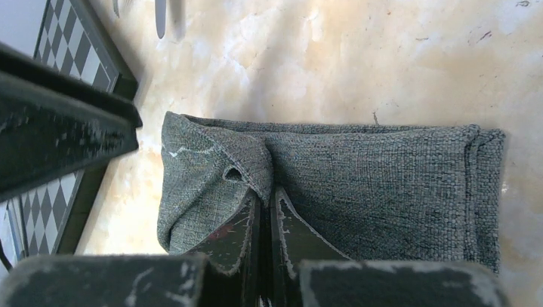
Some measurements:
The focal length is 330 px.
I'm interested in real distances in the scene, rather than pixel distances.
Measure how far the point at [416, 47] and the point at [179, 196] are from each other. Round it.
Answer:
Around 0.13 metres.
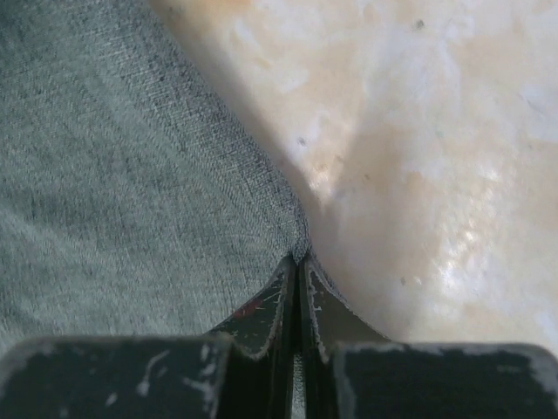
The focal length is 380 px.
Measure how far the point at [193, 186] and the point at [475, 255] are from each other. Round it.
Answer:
Around 0.11 metres.
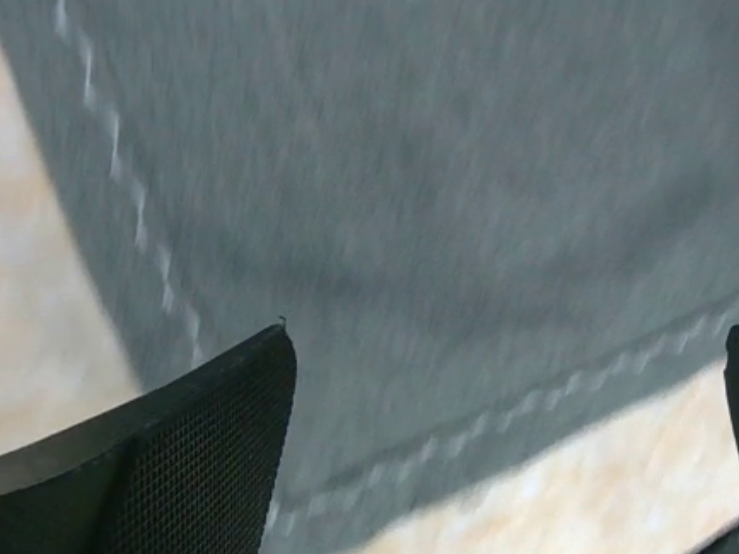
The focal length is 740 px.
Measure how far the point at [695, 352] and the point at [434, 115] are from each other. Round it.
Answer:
Around 0.16 metres.
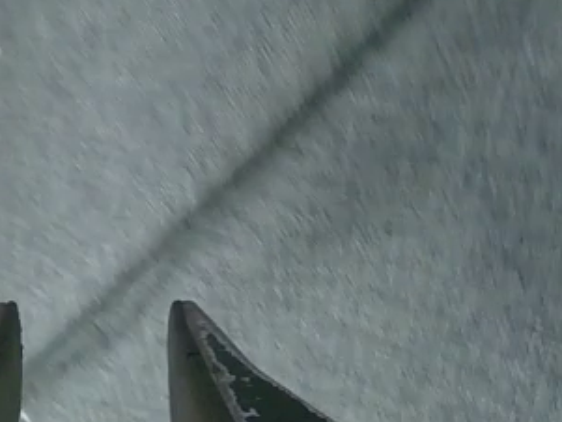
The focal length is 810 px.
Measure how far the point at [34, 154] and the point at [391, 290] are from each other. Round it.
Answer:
Around 0.13 metres.
